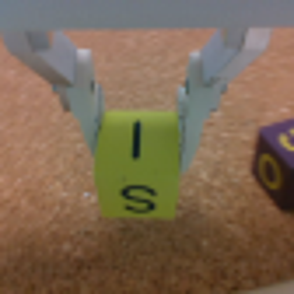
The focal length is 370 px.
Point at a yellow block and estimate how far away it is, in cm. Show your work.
Pixel: (138, 155)
Edges: (96, 164), (176, 164)
Size in the image = 176 - 96 = 80 px
Actual size ≈ 3.5 cm
Distance from the camera = focal length × actual size / size in the image = 370 × 3.5 / 80 = 16.2 cm
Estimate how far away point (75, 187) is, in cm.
22.9
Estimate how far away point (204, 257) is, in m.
0.19
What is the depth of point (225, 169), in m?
0.23
